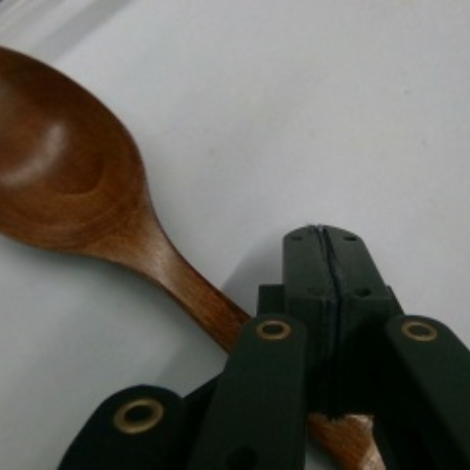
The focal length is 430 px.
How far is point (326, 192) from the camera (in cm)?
13.1
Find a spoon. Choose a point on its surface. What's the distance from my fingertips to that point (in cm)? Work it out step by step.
Where the fingertips would meet: at (318, 263), depth ≈ 11.4 cm
Spoon: at (28, 147), depth ≈ 10.3 cm
Ahead = object depth − fingertip depth = 10.3 − 11.4 = -1.1 cm
Right of the fingertips ≈ -7.1 cm
Down from the fingertips ≈ -2.9 cm
Straight-line distance = √(ahead² + right² + down²) = √((-1.1)² + (-7.1)² + (-2.9)²) = 7.7 cm
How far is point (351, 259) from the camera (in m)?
0.088
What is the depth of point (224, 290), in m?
0.114
